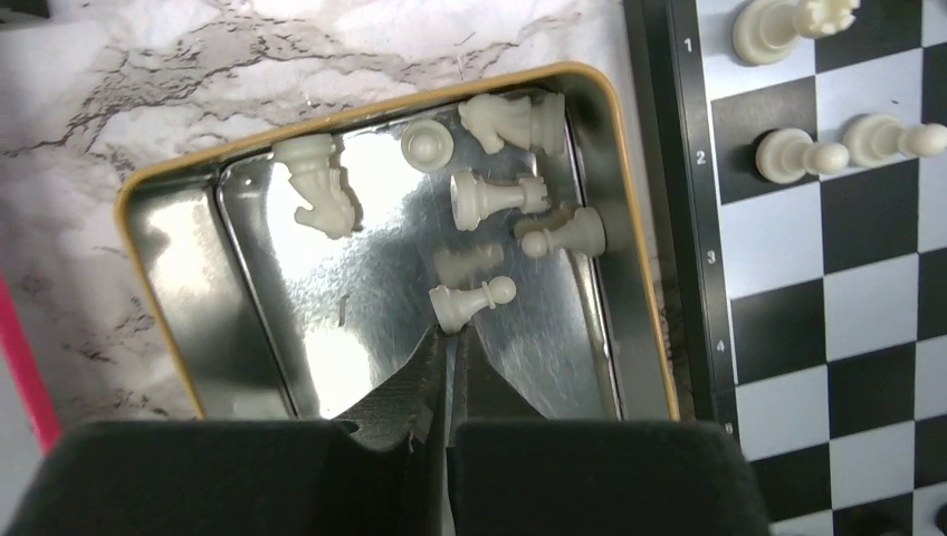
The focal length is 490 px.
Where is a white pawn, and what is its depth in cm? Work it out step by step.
Location: (455, 302)
Endpoints: (437, 314), (509, 278)
Size in pixels = √((509 - 437)² + (314 - 278)²) = 80 px
Real size ≈ 2.6 cm
Depth = focal length × real size / size in pixels = 490 × 2.6 / 80 = 15.9 cm
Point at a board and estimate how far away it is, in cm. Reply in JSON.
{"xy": [813, 256], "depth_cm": 15.5}
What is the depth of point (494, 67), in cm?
14.9
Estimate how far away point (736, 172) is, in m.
0.146
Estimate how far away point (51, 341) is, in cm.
16.4
